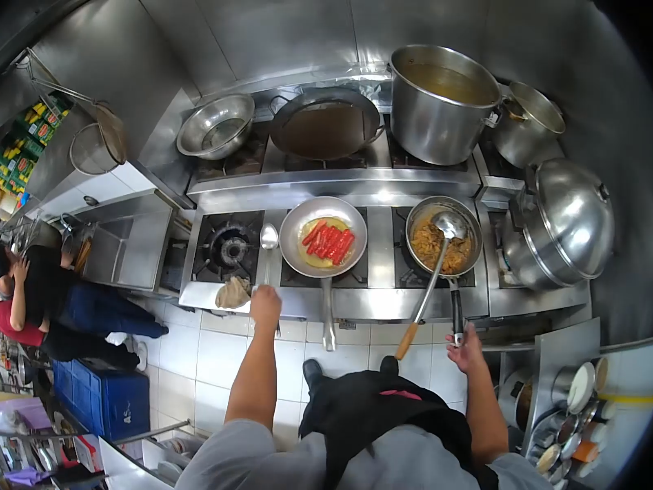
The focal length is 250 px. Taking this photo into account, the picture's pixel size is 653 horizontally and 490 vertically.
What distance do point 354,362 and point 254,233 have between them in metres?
0.926

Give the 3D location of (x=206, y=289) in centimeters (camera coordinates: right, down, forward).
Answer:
(-45.6, 16.9, 87.4)

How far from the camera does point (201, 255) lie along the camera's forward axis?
917mm

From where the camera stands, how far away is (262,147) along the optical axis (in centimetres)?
91.5

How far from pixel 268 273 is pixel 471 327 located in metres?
0.675

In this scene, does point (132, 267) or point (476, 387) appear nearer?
point (476, 387)

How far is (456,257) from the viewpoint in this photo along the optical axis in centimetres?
75.0

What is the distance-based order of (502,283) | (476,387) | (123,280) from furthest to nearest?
(123,280)
(502,283)
(476,387)

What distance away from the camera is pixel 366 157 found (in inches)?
33.67

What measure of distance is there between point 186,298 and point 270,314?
1.657 ft

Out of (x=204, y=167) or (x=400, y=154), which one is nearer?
(x=400, y=154)

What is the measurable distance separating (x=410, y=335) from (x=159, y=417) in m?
1.826

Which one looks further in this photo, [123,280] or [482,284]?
[123,280]

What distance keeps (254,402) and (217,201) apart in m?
0.839

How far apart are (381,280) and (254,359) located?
19.41 inches

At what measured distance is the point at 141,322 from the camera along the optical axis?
4.588 feet

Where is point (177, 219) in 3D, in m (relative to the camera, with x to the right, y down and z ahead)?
(-0.696, -0.127, 1.026)

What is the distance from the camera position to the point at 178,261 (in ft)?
4.145

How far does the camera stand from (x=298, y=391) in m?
1.292

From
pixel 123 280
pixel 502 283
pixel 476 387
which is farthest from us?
pixel 123 280

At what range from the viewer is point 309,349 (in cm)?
139.3

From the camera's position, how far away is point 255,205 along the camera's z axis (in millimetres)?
960

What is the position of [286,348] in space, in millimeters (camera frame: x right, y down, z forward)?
(-232, 626, 1411)
